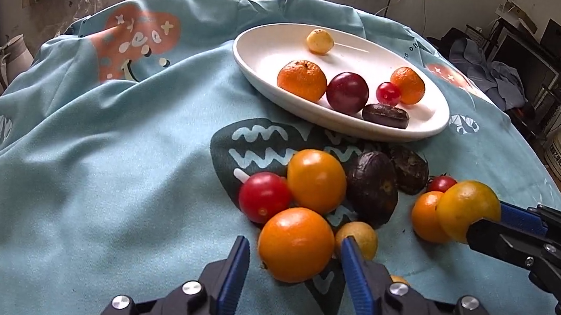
The orange fruit at x=297, y=239 — depth?
(1) 19.9 inches
(2) 9.4 inches
(3) 4.4 inches
Answer: (3) 4.4 inches
Please work out how wide the orange fruit at x=297, y=239 is.
(1) 1.5 inches
(2) 13.9 inches
(3) 6.6 inches
(4) 3.1 inches
Answer: (1) 1.5 inches
Tell me the distance from the viewpoint to the red tomato at x=264, y=196.
(1) 5.2 inches
(2) 2.9 inches
Answer: (1) 5.2 inches
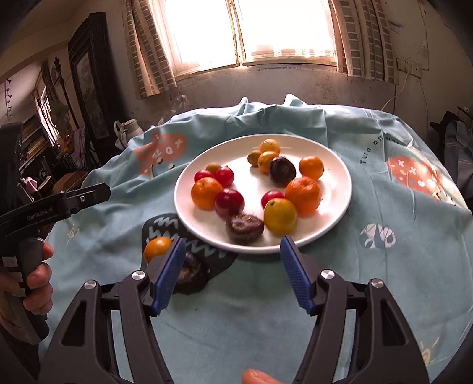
The white plate — depth?
(1) 11.2 inches
(2) 7.9 inches
Answer: (1) 11.2 inches
Please work out how wide the dark passion fruit at x=244, y=228 is.
(1) 1.6 inches
(2) 1.1 inches
Answer: (1) 1.6 inches
Tell me the distance from the viewpoint to the dark passion fruit at x=244, y=228.
(1) 13.8 inches
(2) 7.2 inches
Answer: (2) 7.2 inches
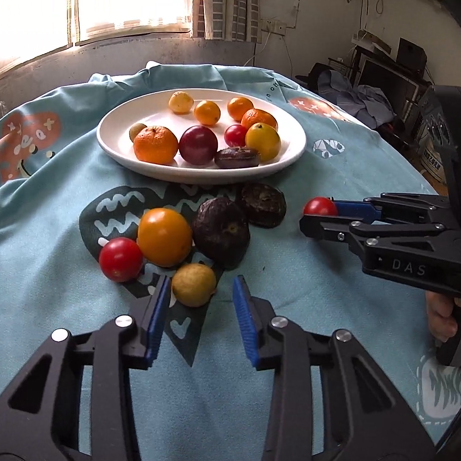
The white plate — depth?
(1) 3.2 inches
(2) 21.8 inches
(3) 11.5 inches
(4) 6.1 inches
Answer: (3) 11.5 inches
Please work out how wide the orange tomato at x=164, y=232 is.
(1) 11.3 inches
(2) 5.7 inches
(3) 2.8 inches
(4) 1.4 inches
Answer: (4) 1.4 inches
Tell me the distance from the viewpoint to the small red tomato at x=121, y=260.
(1) 5.1 inches
(2) 7.9 inches
Answer: (1) 5.1 inches
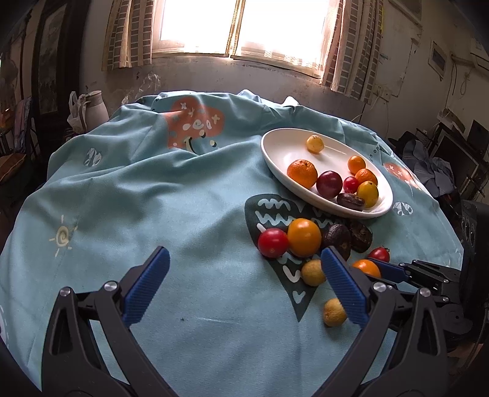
The white plate — depth?
(1) 13.7 inches
(2) 8.5 inches
(3) 22.0 inches
(4) 35.5 inches
Answer: (1) 13.7 inches
Please work out how wide the red tomato at x=272, y=242 is.
(1) 0.6 inches
(2) 1.2 inches
(3) 0.3 inches
(4) 2.5 inches
Answer: (2) 1.2 inches
Tell me the distance from the viewpoint to the orange fruit at x=303, y=171.
(1) 18.6 inches
(2) 9.6 inches
Answer: (2) 9.6 inches
